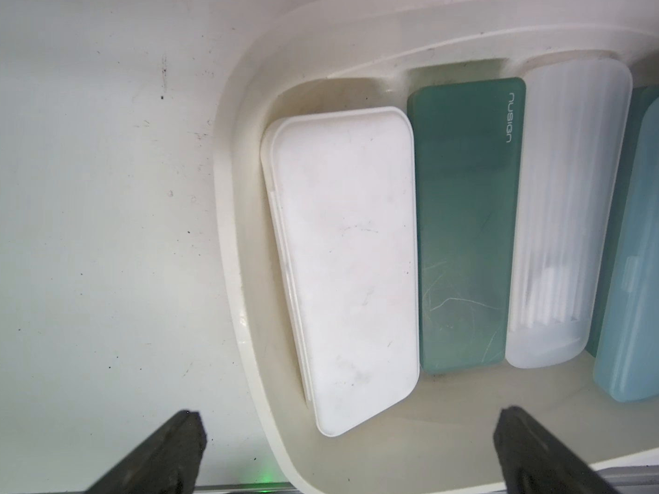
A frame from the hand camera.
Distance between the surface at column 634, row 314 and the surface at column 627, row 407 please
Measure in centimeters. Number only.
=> 7.8
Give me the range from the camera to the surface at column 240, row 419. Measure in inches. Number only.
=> 11.1
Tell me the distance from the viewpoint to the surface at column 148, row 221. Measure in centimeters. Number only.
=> 22.6
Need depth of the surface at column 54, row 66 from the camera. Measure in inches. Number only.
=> 7.7
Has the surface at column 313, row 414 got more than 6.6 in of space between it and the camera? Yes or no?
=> yes
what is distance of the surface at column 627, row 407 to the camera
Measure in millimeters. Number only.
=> 229
